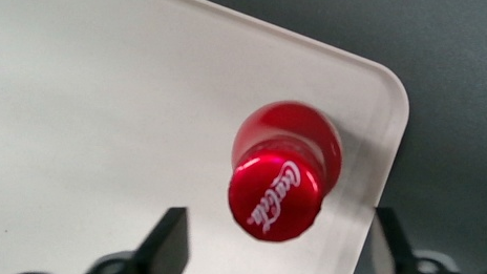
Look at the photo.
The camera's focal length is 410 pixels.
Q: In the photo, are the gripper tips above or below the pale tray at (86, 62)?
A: below
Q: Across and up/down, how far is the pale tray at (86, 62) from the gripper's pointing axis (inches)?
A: left 5.9 in; up 2.0 in
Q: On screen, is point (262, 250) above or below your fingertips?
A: below
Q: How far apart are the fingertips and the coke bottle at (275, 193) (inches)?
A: 1.9 in
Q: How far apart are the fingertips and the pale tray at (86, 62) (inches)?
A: 8.6 in
